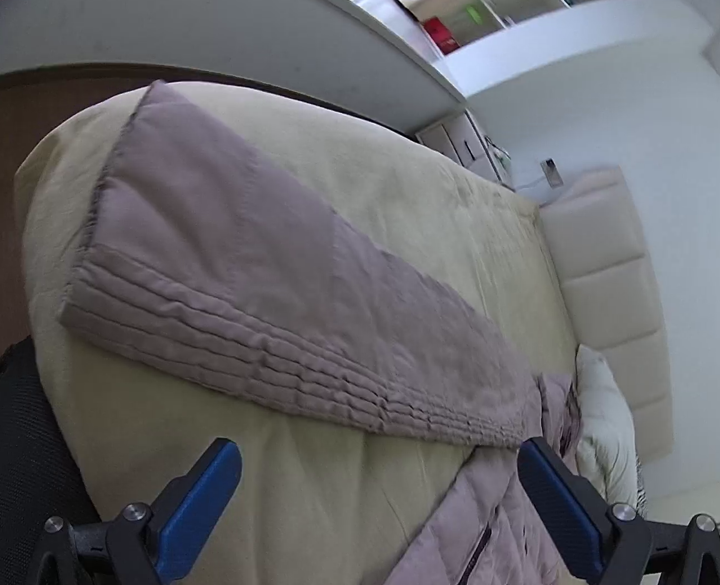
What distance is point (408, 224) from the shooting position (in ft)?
1.11

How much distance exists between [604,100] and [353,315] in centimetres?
214.7

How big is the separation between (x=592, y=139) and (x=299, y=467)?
2126 millimetres

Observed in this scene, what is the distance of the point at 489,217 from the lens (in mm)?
700

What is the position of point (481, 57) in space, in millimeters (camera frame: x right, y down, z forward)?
(620, -1307, 1441)

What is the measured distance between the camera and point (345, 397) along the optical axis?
180mm

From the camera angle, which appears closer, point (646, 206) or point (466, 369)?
point (466, 369)

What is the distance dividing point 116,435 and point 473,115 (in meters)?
2.07

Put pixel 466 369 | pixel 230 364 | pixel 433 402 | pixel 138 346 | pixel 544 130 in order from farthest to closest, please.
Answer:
pixel 544 130, pixel 466 369, pixel 433 402, pixel 230 364, pixel 138 346

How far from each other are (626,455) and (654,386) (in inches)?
33.52

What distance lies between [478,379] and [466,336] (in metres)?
0.05

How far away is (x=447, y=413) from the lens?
0.26m

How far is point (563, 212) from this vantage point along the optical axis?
1.56 meters

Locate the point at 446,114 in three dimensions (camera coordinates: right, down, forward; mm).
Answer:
(439, -964, 1602)

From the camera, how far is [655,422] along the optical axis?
136.8 centimetres

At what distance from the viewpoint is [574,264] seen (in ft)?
5.13

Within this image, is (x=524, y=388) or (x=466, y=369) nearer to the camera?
(x=466, y=369)

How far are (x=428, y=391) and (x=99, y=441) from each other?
22.2 cm

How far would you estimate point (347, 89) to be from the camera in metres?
1.17

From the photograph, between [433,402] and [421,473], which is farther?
[433,402]

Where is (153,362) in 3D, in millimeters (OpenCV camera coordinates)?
(-81, 24, 113)

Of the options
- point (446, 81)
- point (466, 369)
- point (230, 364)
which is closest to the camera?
point (230, 364)

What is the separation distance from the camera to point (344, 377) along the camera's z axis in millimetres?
183
